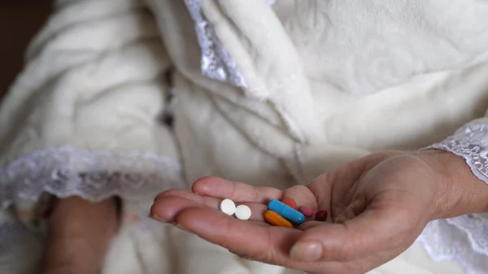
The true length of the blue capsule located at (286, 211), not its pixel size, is 20 millimeters.
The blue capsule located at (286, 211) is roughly 6 millimeters across.
